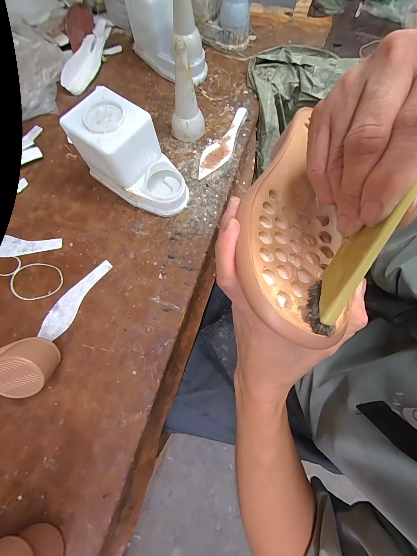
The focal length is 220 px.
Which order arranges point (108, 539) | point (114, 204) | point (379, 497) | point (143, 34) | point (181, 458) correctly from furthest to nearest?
point (181, 458) > point (143, 34) > point (114, 204) > point (108, 539) > point (379, 497)

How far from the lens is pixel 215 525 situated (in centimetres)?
83.6

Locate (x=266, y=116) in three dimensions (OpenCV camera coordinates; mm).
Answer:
(130, -363, 502)

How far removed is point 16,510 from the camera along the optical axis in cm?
29.8

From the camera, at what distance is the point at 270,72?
51.6 cm

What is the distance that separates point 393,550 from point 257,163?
0.648m

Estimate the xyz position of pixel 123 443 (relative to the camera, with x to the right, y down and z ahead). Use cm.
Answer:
(-12.3, 23.9, 32.2)

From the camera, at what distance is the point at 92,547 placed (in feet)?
0.948

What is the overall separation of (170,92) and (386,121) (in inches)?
22.87

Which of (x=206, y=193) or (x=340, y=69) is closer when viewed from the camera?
(x=206, y=193)

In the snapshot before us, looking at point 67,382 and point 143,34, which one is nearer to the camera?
point 67,382

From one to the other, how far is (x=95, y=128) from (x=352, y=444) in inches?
19.76

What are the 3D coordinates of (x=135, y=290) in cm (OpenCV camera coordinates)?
(-12.6, 2.2, 38.6)

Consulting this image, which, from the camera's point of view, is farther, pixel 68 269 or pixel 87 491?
pixel 68 269

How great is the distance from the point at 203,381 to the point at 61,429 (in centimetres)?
24.1

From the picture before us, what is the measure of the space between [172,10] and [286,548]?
819 millimetres

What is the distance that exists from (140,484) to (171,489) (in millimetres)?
698

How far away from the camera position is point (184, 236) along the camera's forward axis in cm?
41.4

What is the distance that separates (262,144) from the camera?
0.549 m

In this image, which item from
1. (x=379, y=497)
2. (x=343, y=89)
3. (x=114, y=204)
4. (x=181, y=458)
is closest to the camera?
(x=343, y=89)

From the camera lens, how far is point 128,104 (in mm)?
351

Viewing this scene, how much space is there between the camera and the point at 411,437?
0.506 ft

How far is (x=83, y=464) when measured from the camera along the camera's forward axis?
0.315 metres
